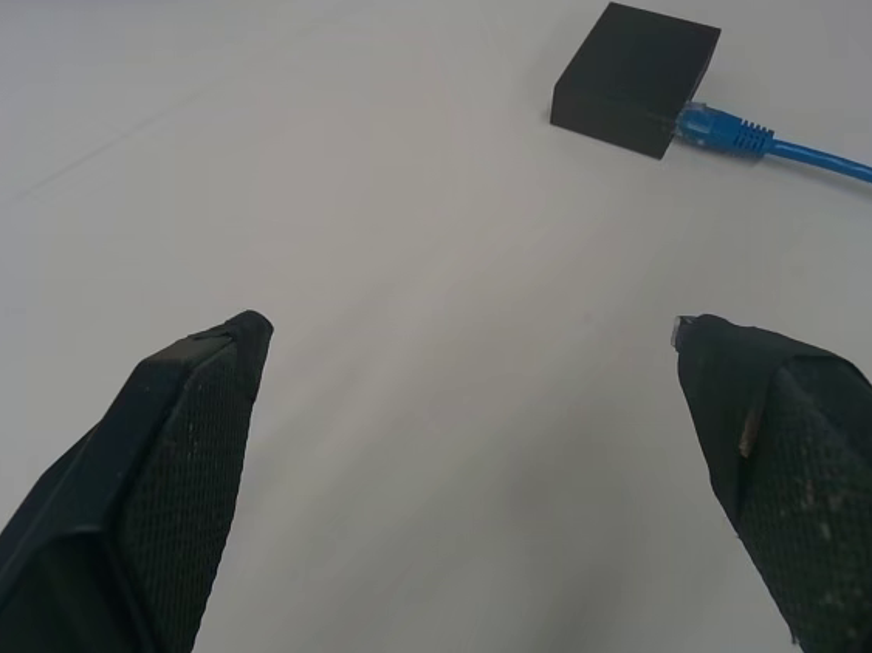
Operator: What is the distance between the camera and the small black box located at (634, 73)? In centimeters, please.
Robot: It's about 21.8 cm away.
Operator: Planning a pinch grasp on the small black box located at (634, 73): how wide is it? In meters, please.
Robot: Looks like 0.044 m.
